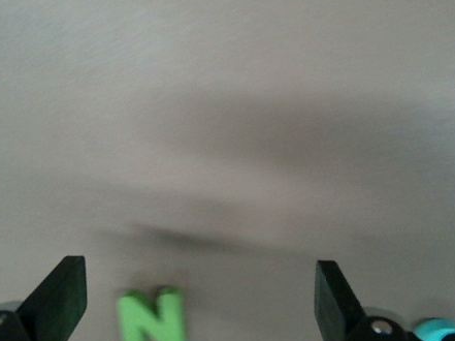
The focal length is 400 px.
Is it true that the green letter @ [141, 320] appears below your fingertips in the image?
yes

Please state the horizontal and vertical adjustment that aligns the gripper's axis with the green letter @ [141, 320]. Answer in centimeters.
left by 3.2 centimeters, then down by 3.8 centimeters

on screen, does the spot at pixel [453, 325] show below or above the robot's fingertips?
below

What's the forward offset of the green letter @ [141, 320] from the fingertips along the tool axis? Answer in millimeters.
approx. 34 millimeters

